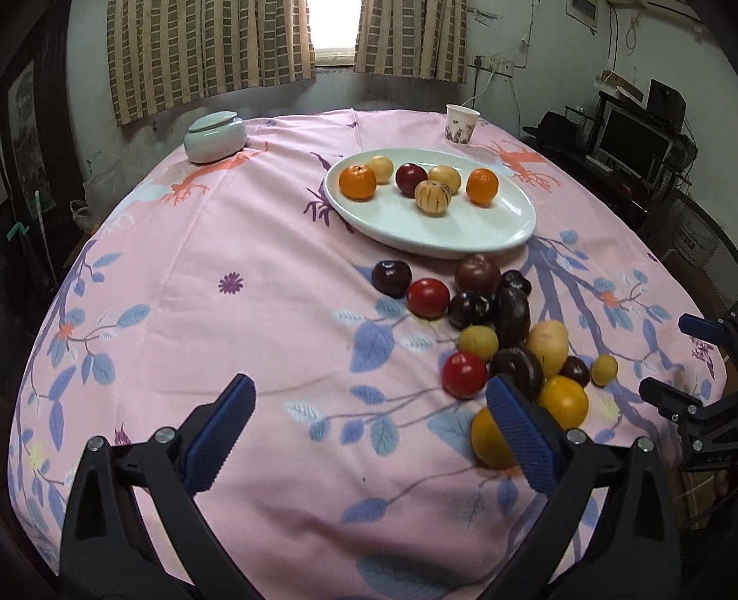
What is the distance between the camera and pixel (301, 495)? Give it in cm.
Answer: 13.0 cm
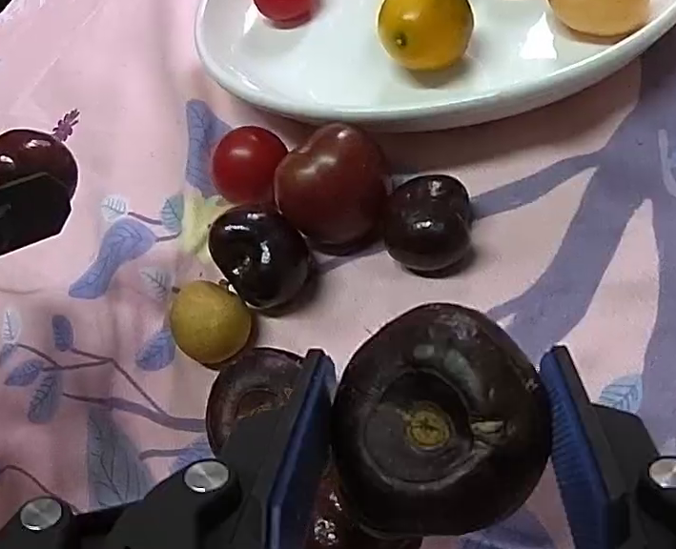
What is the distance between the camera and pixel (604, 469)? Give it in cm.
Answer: 7.6 cm
